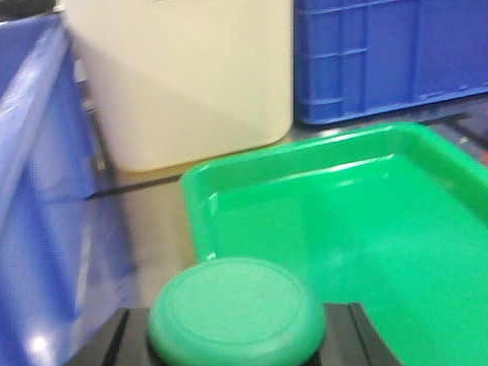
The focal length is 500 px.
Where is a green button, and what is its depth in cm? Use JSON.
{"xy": [234, 320], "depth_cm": 10.6}
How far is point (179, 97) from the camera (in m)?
0.545
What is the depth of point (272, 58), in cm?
55.2
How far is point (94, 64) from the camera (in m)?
0.517
